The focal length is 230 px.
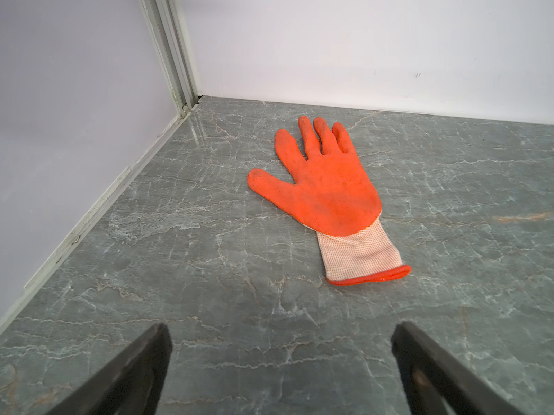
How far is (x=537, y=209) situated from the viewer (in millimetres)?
240

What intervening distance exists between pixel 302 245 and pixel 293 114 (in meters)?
0.230

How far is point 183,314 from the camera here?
18.3 cm

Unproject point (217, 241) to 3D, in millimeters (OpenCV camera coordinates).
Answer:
(-57, 30, 225)

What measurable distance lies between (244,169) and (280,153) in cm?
5.0

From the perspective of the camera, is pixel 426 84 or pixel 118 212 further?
pixel 426 84

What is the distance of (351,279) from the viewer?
0.616 ft

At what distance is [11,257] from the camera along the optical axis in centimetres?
21.2

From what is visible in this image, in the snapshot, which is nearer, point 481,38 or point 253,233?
point 253,233

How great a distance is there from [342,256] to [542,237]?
0.630 ft

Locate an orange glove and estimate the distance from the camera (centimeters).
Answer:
[323, 187], 25.8 centimeters

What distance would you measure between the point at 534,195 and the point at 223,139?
37.2 cm

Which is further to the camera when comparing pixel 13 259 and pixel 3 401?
pixel 13 259

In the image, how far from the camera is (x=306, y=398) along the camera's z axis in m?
0.149

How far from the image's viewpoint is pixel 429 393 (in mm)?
78

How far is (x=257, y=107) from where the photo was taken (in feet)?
1.276

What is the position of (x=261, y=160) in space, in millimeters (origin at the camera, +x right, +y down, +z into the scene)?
(-19, -57, 301)

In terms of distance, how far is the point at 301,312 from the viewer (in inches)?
7.17
